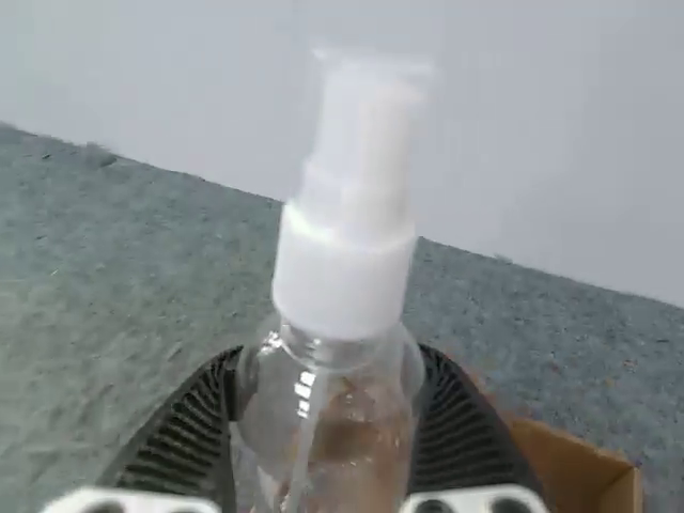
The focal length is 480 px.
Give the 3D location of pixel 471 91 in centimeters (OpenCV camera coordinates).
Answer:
(10.6, -14.6, 42.6)

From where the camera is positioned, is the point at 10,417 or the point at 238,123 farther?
the point at 238,123

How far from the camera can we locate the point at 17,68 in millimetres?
550

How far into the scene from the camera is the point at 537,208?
0.48 m

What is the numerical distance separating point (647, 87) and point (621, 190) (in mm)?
94

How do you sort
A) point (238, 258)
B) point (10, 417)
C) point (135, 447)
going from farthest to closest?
point (238, 258) > point (10, 417) > point (135, 447)

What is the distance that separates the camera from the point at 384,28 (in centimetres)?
41.4

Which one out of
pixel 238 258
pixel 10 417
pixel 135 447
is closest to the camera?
pixel 135 447

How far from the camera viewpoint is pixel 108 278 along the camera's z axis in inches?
16.83

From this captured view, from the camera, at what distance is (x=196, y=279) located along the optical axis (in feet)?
1.42

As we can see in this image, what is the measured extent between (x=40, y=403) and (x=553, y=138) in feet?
1.50

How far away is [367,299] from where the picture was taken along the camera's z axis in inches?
4.04

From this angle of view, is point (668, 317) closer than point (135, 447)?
No

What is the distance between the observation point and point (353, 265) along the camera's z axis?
0.325 ft

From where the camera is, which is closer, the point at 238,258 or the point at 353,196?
the point at 353,196

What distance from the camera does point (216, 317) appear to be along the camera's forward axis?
405mm

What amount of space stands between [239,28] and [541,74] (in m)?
0.27

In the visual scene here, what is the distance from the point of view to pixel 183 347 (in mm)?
383

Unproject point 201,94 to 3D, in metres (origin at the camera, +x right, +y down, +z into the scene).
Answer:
(-0.156, -0.168, 0.501)

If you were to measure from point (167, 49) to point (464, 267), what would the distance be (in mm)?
365

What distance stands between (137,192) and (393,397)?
0.47 m

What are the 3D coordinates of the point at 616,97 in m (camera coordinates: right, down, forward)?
(0.214, -0.129, 0.392)

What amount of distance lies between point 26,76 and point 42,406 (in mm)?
413
